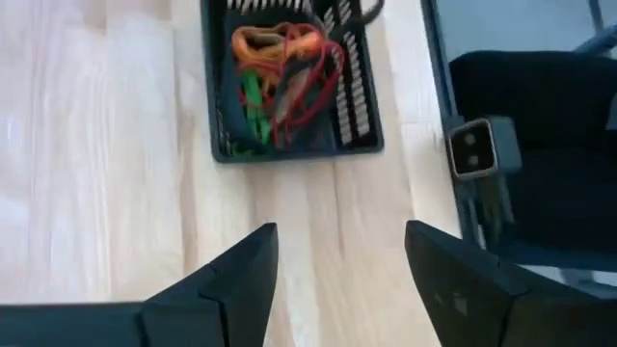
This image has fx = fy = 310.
Input: In the direction the gripper is pointing, how far off is the small black slotted plastic bin at pixel (354, 111)?
Output: 142 millimetres
Input: Does reaching the small black slotted plastic bin at pixel (354, 111) mean moving the hand left or right?
Output: right
